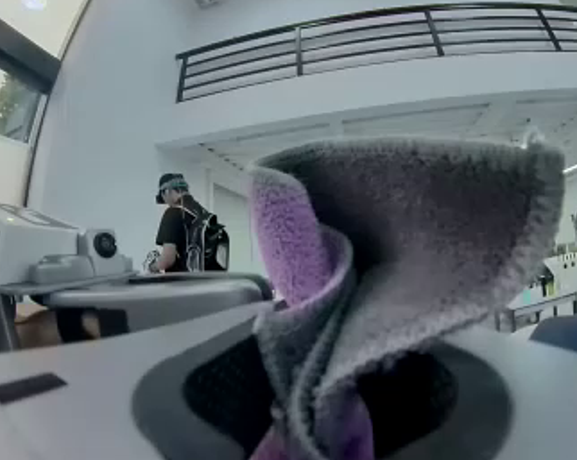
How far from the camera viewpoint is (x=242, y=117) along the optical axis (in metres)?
2.171

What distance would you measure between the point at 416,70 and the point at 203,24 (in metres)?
2.567

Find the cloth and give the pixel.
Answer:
(380, 256)

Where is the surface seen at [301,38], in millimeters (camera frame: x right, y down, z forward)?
(76, -1832, 2196)

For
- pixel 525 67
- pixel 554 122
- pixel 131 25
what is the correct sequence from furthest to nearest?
1. pixel 554 122
2. pixel 131 25
3. pixel 525 67

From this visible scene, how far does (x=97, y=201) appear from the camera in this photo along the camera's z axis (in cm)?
188.8

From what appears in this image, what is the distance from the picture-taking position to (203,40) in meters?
2.611

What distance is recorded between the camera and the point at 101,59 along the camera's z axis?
1.715 meters

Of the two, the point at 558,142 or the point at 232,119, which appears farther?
the point at 558,142

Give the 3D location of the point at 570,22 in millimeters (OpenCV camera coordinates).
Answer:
(2960, -2082, 1357)

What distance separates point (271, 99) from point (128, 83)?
4.235 feet

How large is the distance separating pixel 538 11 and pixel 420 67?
1.781 meters

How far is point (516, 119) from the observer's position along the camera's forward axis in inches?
92.40

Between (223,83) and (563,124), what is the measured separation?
177.49 inches

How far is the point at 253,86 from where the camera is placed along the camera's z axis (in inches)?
84.40

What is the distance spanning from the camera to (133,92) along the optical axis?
2093 millimetres

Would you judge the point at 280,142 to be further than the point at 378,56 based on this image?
Yes

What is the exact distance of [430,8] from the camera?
71.75 inches
